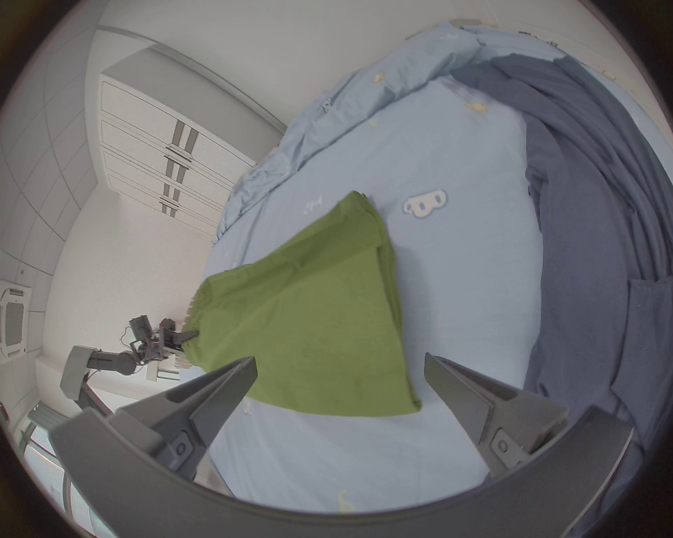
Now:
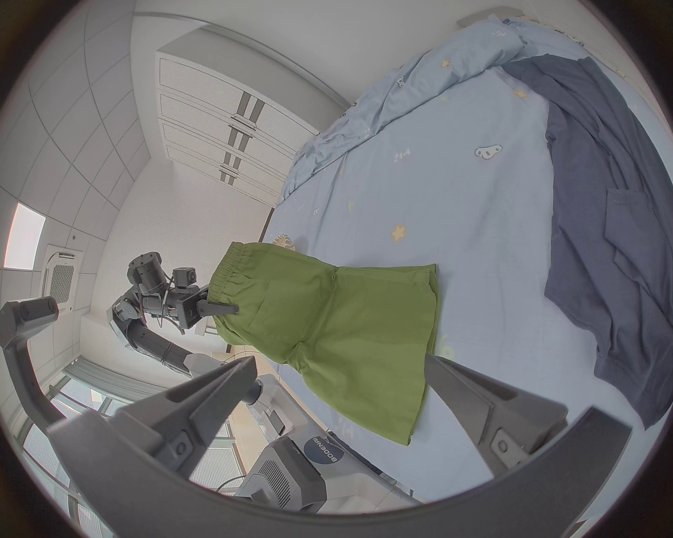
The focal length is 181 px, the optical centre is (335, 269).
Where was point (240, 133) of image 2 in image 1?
[176, 165]
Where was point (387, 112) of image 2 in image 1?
[309, 143]
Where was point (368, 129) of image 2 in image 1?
[289, 165]
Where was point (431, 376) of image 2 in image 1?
on the gripper
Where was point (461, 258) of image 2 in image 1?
hidden
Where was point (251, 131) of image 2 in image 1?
[187, 162]
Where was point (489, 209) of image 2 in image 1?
[418, 320]
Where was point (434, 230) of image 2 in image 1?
hidden
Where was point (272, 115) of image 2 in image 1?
[207, 145]
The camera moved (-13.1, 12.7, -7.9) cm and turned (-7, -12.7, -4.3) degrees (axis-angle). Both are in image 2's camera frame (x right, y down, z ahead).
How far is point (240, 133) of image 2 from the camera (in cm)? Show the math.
In image 1: (176, 165)
Lens distortion: too large to triangulate
Estimated depth: about 126.8 cm
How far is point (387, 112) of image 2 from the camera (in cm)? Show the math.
In image 1: (309, 143)
Lens distortion: too large to triangulate
Estimated depth: about 49.1 cm
